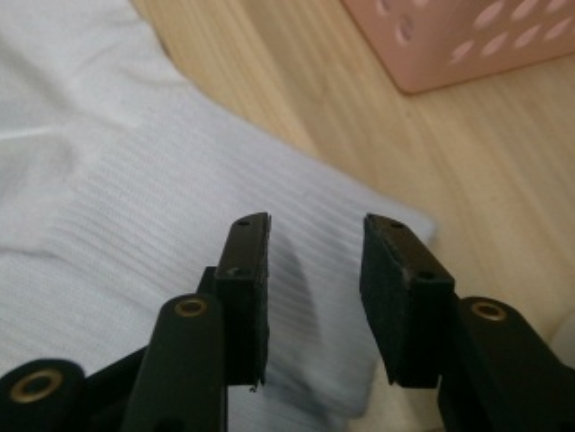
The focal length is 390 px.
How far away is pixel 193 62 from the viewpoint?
14.8cm

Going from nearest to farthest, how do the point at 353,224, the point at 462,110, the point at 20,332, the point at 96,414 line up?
the point at 96,414
the point at 20,332
the point at 353,224
the point at 462,110

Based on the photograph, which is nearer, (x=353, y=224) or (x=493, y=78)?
(x=353, y=224)

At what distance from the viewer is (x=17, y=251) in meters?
0.11

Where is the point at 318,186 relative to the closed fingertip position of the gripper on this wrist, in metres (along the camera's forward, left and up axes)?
(0.020, -0.004, 0.017)

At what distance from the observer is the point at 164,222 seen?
0.398 feet

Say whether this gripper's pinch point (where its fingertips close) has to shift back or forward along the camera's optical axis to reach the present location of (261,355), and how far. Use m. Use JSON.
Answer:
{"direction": "back", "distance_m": 0.039}

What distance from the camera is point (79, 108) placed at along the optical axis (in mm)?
134

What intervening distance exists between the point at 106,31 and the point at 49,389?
142 mm

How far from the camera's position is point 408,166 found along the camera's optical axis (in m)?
0.14

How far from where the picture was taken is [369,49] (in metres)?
0.16

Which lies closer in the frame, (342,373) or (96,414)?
(96,414)

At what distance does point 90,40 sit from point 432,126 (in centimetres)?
13.4

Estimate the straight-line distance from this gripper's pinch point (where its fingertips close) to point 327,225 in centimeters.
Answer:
1.7

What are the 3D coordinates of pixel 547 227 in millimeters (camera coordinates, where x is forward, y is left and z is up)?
(138, -90, -4)

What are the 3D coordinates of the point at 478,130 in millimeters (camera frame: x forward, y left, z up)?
(151, -73, 33)

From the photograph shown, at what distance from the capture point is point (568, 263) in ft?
0.43

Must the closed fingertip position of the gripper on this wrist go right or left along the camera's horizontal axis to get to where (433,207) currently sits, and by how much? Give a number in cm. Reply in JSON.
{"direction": "right", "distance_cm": 4.4}

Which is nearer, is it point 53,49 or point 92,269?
point 92,269

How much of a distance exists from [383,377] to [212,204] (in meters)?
0.07

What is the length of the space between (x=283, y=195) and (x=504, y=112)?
0.321ft

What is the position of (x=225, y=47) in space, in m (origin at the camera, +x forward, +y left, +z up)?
(0.153, 0.024, 0.066)

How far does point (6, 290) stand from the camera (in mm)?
108

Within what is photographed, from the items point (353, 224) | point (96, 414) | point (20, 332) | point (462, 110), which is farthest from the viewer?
point (462, 110)

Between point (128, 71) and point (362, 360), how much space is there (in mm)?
128

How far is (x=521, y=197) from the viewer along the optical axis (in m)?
0.14

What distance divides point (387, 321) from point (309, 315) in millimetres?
40
